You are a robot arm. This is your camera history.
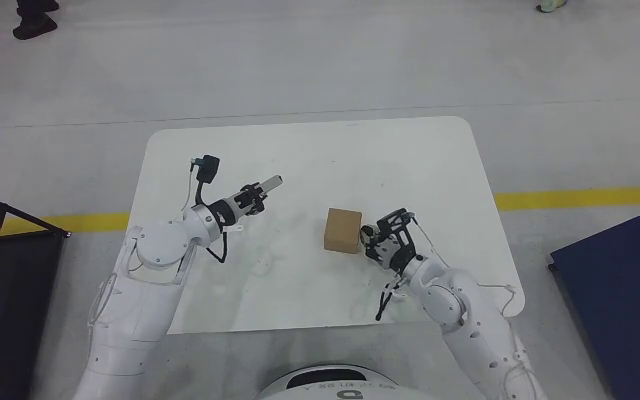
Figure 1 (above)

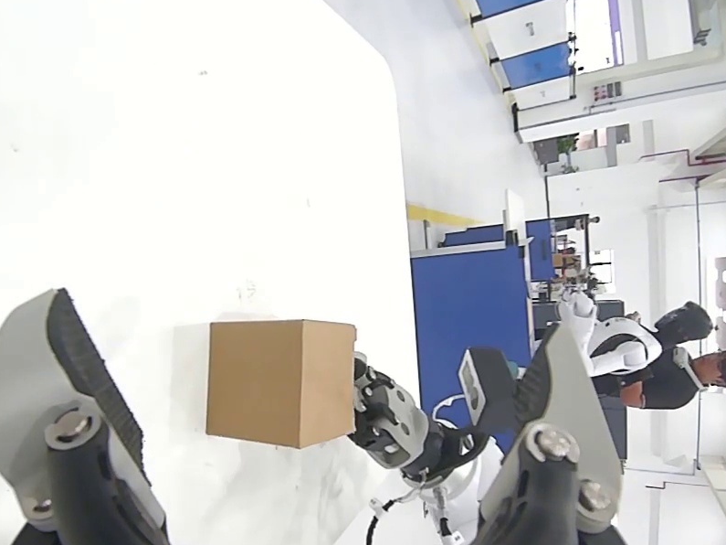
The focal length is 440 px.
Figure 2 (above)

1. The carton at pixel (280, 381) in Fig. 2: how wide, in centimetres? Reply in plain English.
The real-world width of the carton at pixel (280, 381) in Fig. 2 is close to 10.4 centimetres.
